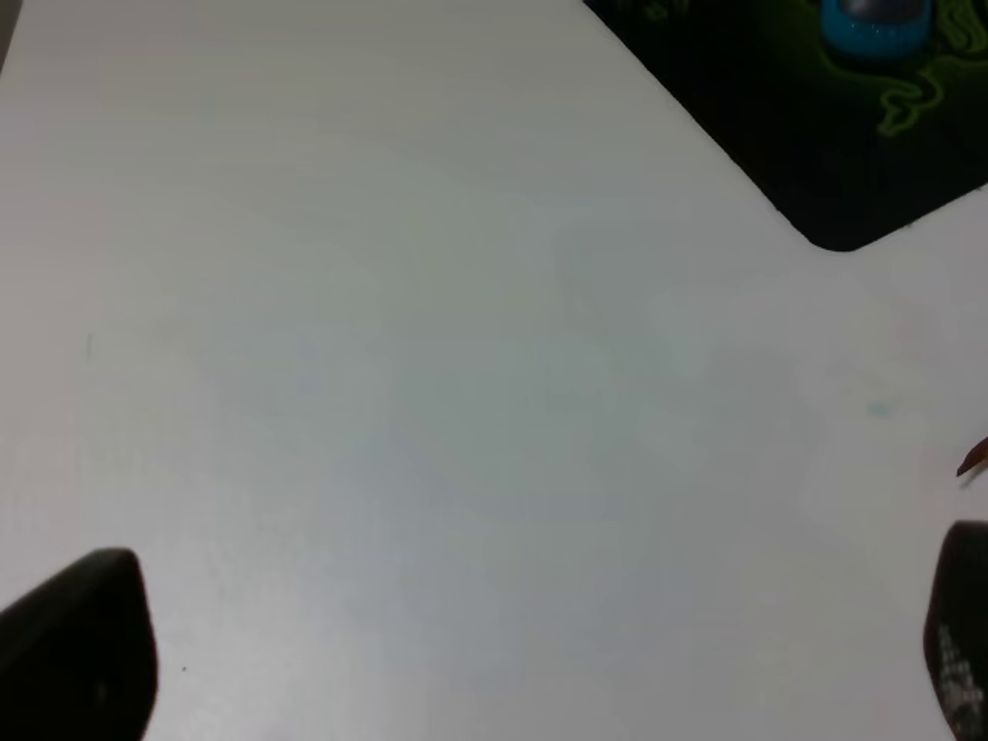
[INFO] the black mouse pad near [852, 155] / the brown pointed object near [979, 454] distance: 0.173m.
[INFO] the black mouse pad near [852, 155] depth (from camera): 0.471m.
